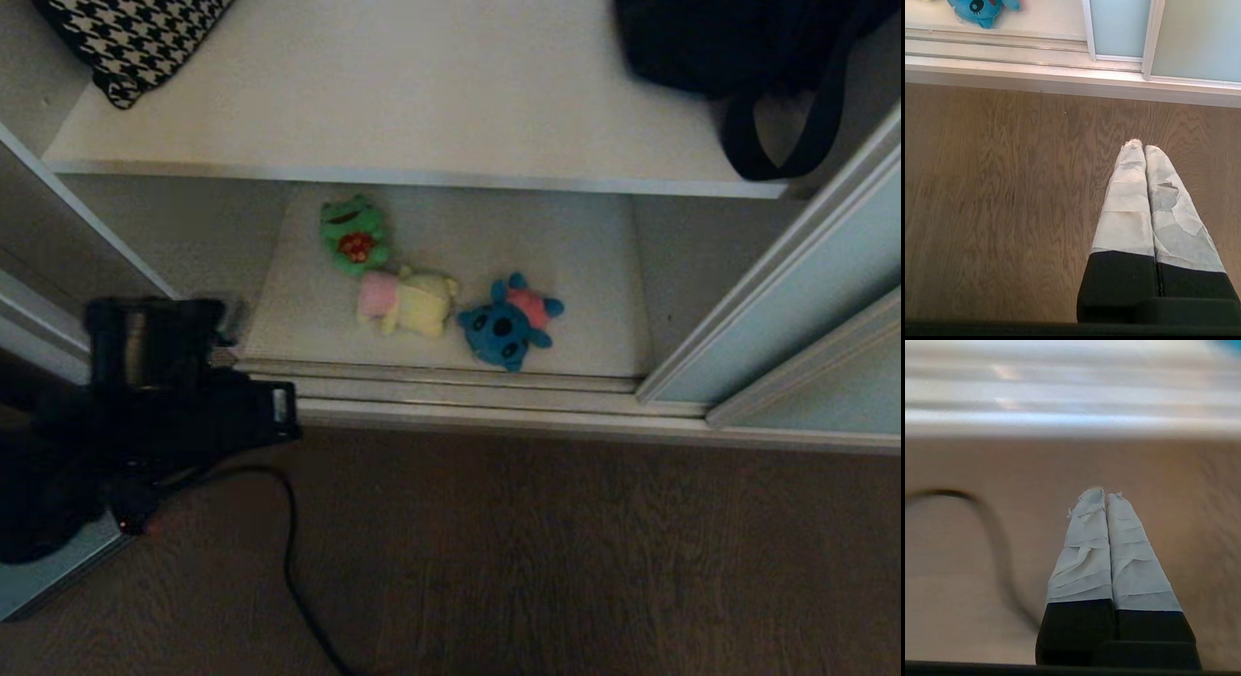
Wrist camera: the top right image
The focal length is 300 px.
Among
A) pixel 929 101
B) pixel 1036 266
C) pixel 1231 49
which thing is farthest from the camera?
pixel 929 101

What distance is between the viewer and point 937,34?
0.749 metres

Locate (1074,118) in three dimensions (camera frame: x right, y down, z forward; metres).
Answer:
(0.007, -0.121, 0.741)

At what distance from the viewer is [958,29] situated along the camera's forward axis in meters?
0.744

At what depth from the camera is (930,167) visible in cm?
75.0

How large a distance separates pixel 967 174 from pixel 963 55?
27.3cm

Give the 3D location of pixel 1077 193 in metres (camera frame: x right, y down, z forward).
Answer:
(0.011, 0.059, 0.697)

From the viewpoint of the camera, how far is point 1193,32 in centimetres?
50.2

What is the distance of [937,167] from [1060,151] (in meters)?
0.287

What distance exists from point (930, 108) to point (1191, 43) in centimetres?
62.8

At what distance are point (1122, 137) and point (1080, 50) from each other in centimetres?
22.4

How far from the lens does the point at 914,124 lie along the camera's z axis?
0.783m

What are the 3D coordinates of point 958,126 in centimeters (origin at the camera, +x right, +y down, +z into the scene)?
(-27.2, -10.0, 76.9)

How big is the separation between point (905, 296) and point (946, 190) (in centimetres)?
23.3

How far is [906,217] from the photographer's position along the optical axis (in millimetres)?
727

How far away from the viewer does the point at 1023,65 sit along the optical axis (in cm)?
70.7

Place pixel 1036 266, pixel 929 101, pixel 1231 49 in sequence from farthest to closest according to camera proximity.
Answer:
pixel 929 101 → pixel 1036 266 → pixel 1231 49

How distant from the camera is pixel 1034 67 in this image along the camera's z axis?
27.66 inches

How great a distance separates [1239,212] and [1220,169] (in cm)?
10.8

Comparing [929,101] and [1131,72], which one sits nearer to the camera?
[1131,72]

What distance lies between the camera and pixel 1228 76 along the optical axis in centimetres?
60.5
